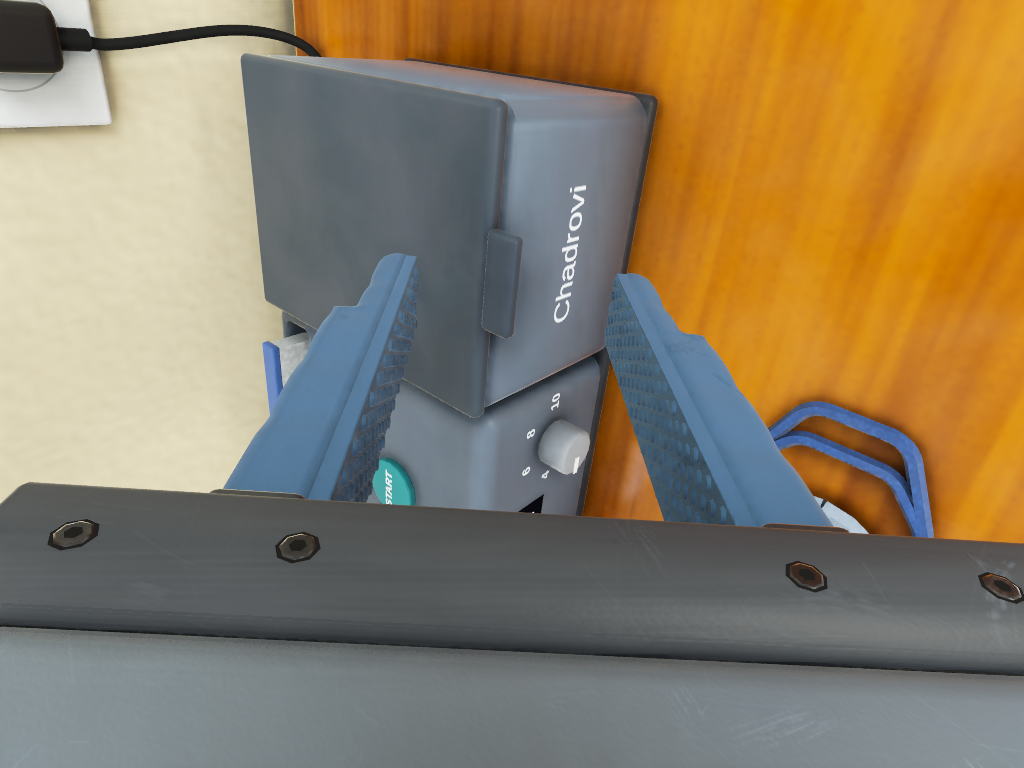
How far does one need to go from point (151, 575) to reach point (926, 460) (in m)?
0.25

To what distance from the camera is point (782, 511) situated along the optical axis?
0.336ft

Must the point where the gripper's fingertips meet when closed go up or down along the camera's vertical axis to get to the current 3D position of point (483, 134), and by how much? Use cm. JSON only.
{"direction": "up", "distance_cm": 5.0}

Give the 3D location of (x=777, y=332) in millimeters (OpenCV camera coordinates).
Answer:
(106, -21, 257)

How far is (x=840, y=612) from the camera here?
2.79 inches

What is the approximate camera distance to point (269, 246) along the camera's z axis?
1.002ft

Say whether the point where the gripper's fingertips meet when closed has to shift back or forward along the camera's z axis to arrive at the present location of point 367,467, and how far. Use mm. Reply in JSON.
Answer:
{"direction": "back", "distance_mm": 77}

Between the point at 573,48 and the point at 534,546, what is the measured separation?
261 millimetres

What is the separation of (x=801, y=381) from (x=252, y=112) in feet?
0.84

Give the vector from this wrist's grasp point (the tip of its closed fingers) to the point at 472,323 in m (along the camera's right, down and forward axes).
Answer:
(-0.015, 0.006, 0.022)

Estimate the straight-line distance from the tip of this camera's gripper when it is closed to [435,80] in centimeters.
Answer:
9.2

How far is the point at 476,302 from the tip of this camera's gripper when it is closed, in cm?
2.2

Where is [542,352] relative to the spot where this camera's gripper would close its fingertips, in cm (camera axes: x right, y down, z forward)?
(1.2, 1.4, 5.8)

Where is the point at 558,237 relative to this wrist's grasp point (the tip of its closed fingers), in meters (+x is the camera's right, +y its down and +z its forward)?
(0.017, -0.028, 0.035)

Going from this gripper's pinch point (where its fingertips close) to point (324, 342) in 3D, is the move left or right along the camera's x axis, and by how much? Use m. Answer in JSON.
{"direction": "left", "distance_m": 0.041}

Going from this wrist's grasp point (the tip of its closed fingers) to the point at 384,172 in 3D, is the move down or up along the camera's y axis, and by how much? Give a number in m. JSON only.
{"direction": "up", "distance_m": 0.050}

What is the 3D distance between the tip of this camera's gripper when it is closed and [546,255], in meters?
0.04

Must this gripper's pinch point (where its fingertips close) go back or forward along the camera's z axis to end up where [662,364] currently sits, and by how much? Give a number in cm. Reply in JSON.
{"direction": "back", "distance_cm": 5.9}

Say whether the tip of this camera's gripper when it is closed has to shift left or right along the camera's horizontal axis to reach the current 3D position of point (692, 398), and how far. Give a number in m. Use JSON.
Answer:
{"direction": "right", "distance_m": 0.037}

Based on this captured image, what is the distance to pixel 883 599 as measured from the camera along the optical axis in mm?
73
